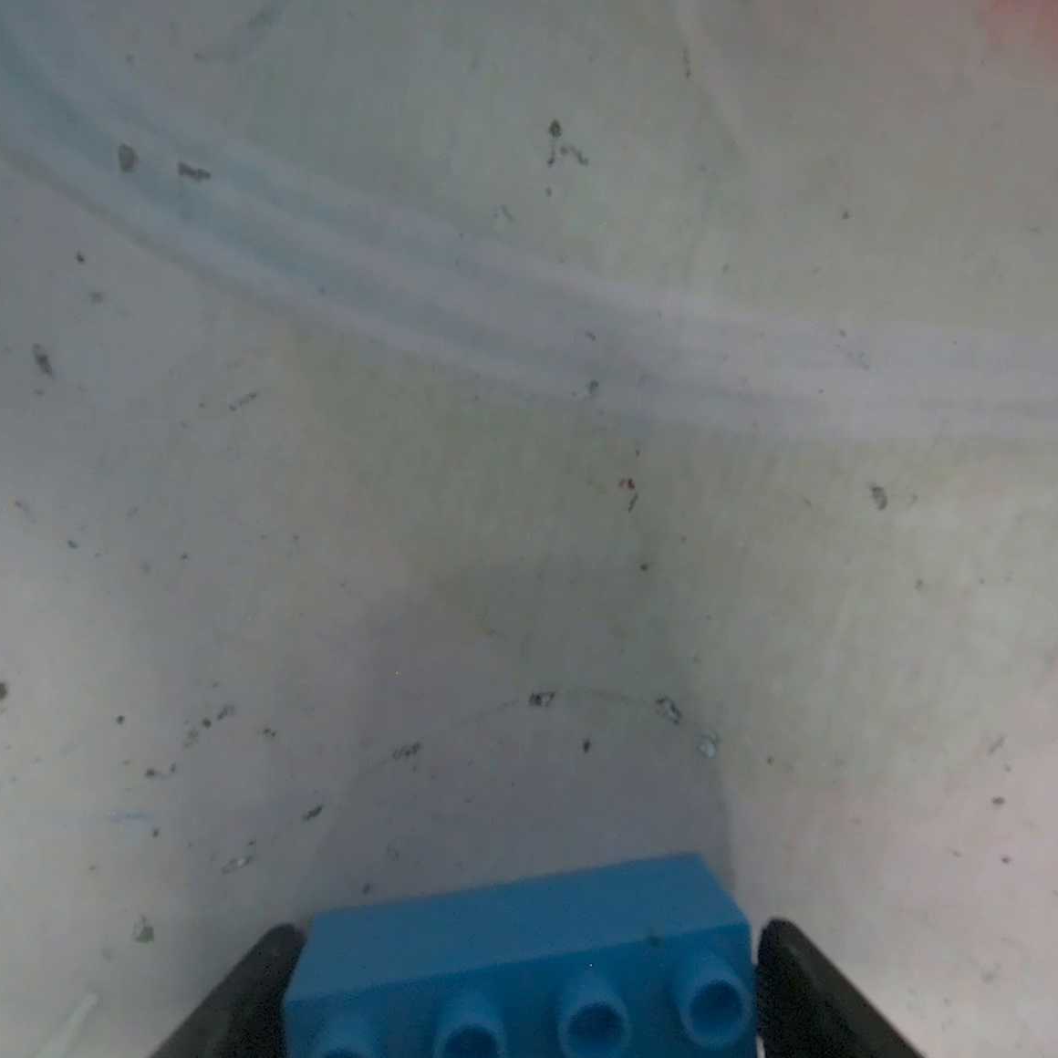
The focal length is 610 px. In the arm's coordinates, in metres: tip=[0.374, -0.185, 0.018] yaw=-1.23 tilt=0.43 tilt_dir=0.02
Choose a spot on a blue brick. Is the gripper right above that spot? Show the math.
Blue brick: at (526, 984)
Where the gripper would land: (529, 933)
Error right in the picture: about -0.002 m
Error up in the picture: about 0.002 m
Picture right, in the arm's axes = (cos(yaw), sin(yaw)) = (cos(-1.23), sin(-1.23)) = (0.334, -0.942)
Picture up, in the arm's axes = (-sin(yaw), cos(yaw)) = (0.942, 0.334)
Move = error right * picture right + error up * picture up = -0.002 * (0.334, -0.942) + 0.002 * (0.942, 0.334) = (0.001, 0.003) m
Target = tip + move = (0.374, -0.185) + (0.001, 0.003) = (0.375, -0.182) m
Distance to move = sqrt(0.001^2 + 0.003^2) = 0.003 m
Lined up (within 0.02 m)? 0.003 < 0.02, so yes
